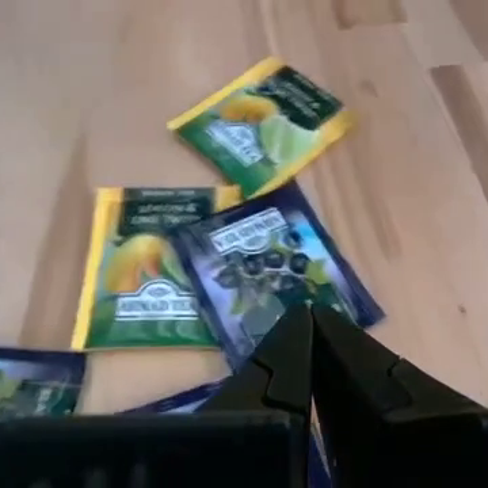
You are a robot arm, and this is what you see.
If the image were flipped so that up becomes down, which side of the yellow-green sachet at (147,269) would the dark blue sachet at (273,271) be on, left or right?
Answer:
right
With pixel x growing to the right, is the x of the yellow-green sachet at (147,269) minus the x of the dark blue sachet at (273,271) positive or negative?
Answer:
negative
